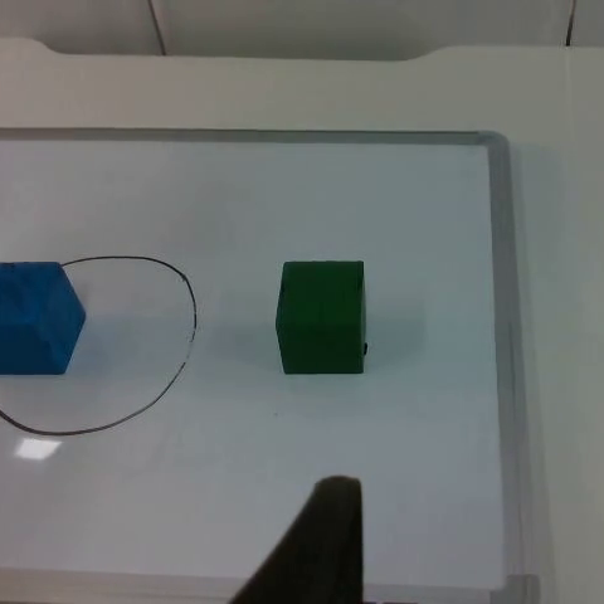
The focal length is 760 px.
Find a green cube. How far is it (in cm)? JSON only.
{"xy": [322, 318], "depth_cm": 43.8}
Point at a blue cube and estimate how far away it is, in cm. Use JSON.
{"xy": [32, 335], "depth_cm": 44.5}
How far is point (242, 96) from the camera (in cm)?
68.5
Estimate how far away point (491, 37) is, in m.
0.735
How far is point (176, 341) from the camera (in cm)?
49.5
